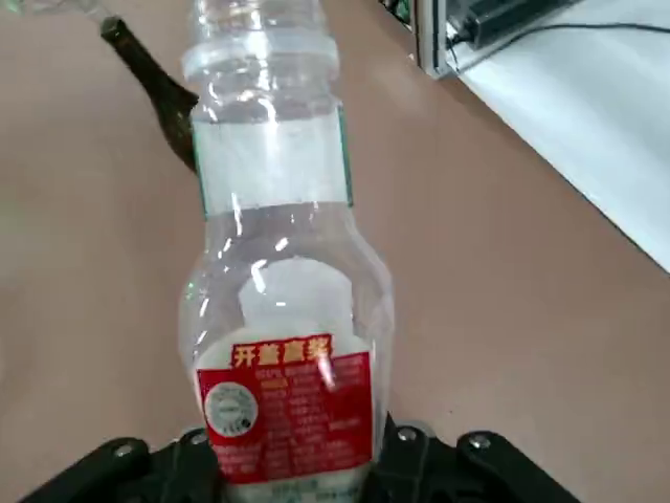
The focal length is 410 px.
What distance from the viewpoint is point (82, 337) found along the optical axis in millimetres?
622

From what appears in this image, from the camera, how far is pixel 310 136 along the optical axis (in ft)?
0.297

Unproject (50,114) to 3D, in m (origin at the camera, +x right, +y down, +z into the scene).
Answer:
(-0.608, -0.295, 0.855)

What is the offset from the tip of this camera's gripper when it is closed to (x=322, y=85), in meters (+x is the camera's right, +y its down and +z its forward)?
(0.001, -0.152, 0.079)

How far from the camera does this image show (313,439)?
79 mm

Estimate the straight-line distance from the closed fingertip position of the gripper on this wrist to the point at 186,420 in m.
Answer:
0.457

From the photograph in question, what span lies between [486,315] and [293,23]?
1.273 feet

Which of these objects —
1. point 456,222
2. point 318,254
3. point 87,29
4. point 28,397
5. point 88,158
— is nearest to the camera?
point 318,254

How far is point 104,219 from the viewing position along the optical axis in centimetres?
70.7

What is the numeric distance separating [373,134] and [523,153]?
226 millimetres

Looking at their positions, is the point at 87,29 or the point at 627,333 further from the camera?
the point at 87,29

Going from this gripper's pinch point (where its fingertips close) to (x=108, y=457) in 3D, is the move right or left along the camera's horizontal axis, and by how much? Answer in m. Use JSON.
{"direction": "left", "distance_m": 0.047}

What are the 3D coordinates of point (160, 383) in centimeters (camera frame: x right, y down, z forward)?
(-24.6, 18.2, 56.6)

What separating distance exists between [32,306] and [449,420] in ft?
2.211

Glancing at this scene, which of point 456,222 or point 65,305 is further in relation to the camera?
point 65,305

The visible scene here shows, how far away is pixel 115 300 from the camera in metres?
0.635

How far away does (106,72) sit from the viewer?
870 millimetres

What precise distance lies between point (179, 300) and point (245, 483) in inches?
22.41

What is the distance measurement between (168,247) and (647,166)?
0.700 m

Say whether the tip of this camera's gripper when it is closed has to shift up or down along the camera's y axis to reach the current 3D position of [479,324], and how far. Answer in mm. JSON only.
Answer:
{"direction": "down", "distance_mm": 34}

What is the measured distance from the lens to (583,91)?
59.6 cm

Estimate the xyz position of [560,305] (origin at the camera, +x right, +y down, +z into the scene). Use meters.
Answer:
(0.272, 0.063, 0.489)

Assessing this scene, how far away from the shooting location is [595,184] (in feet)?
1.759

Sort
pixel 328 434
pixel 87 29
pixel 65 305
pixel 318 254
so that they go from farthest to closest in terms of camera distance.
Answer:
pixel 87 29, pixel 65 305, pixel 318 254, pixel 328 434

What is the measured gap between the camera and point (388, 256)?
0.563 metres

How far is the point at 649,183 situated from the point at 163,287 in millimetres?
694
